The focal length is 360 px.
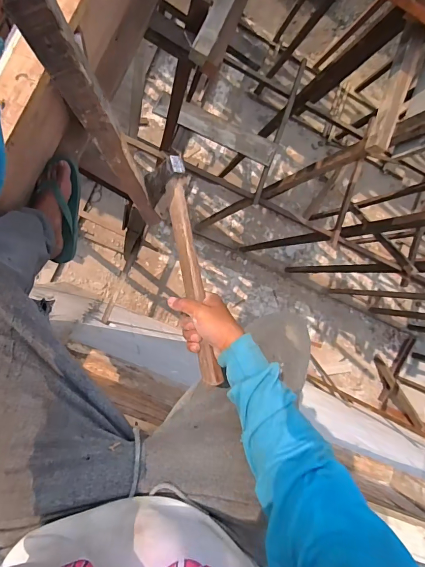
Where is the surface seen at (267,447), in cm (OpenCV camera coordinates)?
(6.3, 19.1, 43.5)

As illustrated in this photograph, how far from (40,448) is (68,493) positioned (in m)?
0.063

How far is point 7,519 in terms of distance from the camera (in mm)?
406

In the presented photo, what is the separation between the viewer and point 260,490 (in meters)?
0.436

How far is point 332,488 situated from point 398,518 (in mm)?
447

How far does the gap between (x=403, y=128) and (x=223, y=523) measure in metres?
1.129

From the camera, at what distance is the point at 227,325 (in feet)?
1.584

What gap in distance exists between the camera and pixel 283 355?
1.990 feet

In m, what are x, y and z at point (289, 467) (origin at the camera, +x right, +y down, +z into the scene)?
(0.085, 0.204, 0.416)

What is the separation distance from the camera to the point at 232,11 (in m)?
0.973

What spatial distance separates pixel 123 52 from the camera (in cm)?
88.4

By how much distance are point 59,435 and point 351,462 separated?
952mm

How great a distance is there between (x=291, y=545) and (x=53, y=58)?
546 mm

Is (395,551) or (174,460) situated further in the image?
(174,460)

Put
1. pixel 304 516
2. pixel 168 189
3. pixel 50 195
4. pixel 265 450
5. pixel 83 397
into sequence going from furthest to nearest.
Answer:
1. pixel 50 195
2. pixel 168 189
3. pixel 83 397
4. pixel 265 450
5. pixel 304 516

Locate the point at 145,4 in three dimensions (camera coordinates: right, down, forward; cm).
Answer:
(-17.5, -73.1, 89.5)

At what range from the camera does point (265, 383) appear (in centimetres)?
45.0

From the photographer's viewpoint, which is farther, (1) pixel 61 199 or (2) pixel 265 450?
(1) pixel 61 199

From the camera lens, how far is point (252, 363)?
459 mm

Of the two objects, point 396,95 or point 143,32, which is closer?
point 143,32

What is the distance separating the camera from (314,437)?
42.5cm

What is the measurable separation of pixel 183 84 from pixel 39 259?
3.197ft

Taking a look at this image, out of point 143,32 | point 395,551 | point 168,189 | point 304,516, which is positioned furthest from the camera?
point 143,32
